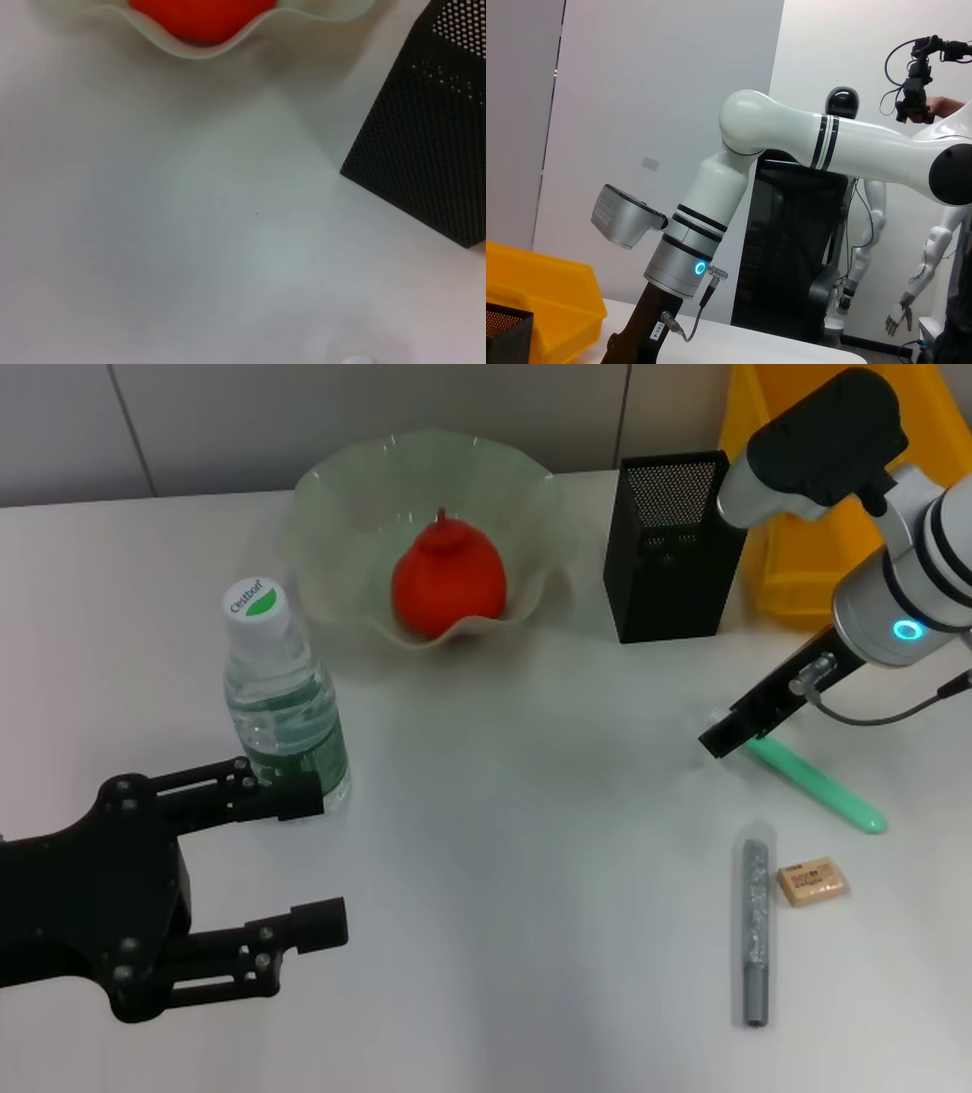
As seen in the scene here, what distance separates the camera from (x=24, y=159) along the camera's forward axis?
234mm

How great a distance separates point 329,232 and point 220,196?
0.183ft

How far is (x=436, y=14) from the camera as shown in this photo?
134 millimetres

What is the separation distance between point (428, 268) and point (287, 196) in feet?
0.24

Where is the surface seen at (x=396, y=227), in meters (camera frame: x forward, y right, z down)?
(0.223, 0.072, 0.022)

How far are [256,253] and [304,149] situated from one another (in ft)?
0.20

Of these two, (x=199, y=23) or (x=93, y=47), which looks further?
(x=93, y=47)

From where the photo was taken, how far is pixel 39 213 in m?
0.22

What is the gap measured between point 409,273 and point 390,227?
0.075 feet

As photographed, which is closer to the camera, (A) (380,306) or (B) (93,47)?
(A) (380,306)

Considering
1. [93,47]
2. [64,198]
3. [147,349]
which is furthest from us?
[93,47]

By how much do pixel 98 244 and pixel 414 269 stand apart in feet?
0.49

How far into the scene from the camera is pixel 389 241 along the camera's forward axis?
22.0cm

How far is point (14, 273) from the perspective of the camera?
21.3 cm

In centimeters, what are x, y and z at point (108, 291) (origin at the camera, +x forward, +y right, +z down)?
(21.1, -6.4, 4.9)

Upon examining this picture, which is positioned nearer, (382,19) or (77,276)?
(77,276)

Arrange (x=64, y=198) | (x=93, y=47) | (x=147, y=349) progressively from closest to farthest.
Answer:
(x=147, y=349)
(x=64, y=198)
(x=93, y=47)

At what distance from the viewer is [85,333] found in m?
0.20

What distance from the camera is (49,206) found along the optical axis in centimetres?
22.5

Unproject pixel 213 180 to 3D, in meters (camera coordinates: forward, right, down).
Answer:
(0.230, -0.017, -0.001)

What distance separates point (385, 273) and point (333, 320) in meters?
0.03

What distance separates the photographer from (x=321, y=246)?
0.718ft

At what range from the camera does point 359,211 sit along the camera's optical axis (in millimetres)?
225
